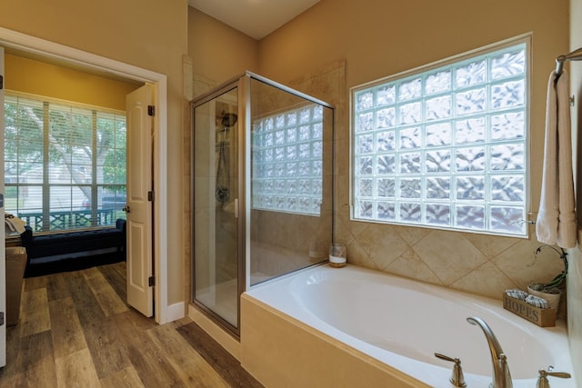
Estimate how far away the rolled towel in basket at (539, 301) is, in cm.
131.1
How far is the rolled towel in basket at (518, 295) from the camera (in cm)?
141.4
